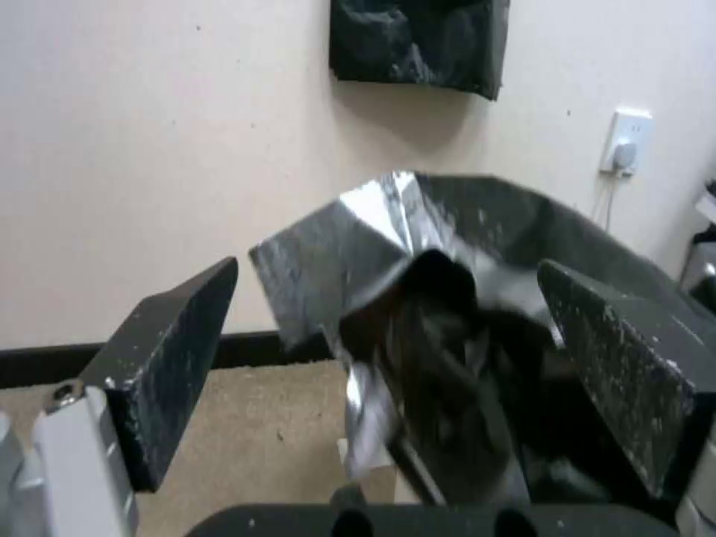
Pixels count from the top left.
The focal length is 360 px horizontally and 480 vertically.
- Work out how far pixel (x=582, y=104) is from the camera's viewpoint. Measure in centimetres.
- The depth is 77.4 centimetres.
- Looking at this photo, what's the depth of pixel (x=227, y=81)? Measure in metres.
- Somewhere near 0.640 metres.
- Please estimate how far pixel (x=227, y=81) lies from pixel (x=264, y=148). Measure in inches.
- The distance is about 4.1 inches.
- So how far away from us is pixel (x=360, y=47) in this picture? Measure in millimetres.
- 575 millimetres from the camera.
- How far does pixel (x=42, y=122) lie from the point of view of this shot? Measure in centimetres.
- 61.4 centimetres from the camera.
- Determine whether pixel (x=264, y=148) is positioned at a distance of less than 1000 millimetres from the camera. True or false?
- True.
